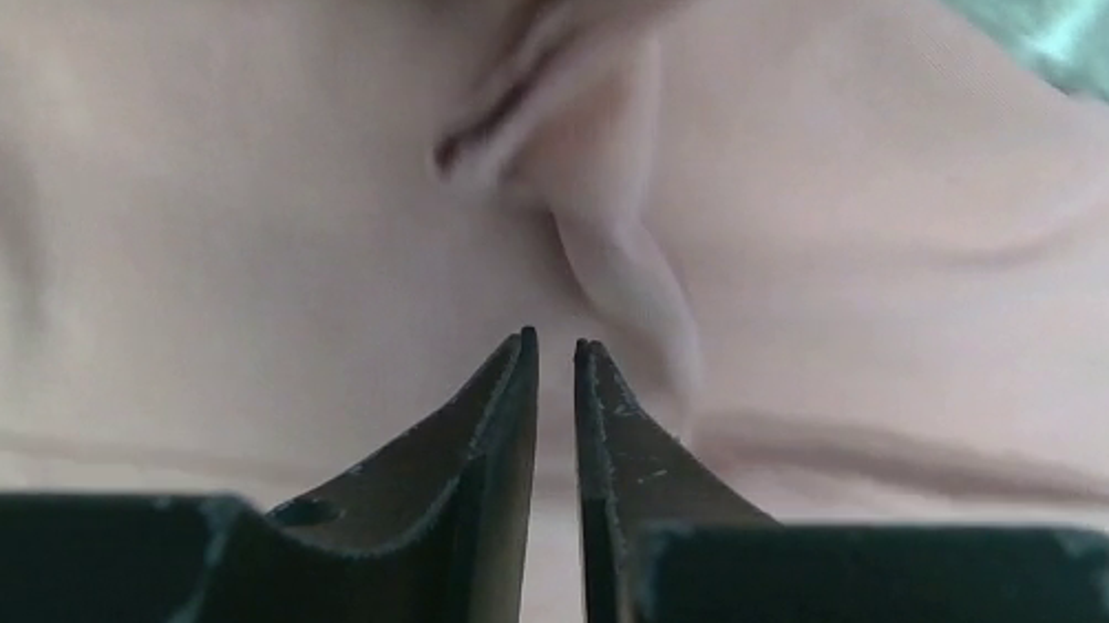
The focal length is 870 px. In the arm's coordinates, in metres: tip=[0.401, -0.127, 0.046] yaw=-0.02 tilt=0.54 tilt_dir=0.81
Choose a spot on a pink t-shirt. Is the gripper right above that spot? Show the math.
Pink t-shirt: pixel (283, 49)
Going straight down, the gripper lands at: (498, 266)
Error right in the picture ≈ -0.035 m
Error up in the picture ≈ 0.048 m
Picture right, in the arm's axes = (cos(yaw), sin(yaw)) = (cos(-0.02), sin(-0.02)) = (1.000, -0.020)
Picture up, in the arm's axes = (-sin(yaw), cos(yaw)) = (0.020, 1.000)
Move = error right · picture right + error up · picture up = -0.035 · (1.000, -0.020) + 0.048 · (0.020, 1.000) = (-0.034, 0.049) m
New position = tip + move = (0.401, -0.127) + (-0.034, 0.049) = (0.367, -0.078) m
Length of the move = √((-0.034)² + 0.049²) = 0.060 m
Lined up (within 0.02 m)? 0.060 ≥ 0.02, so no
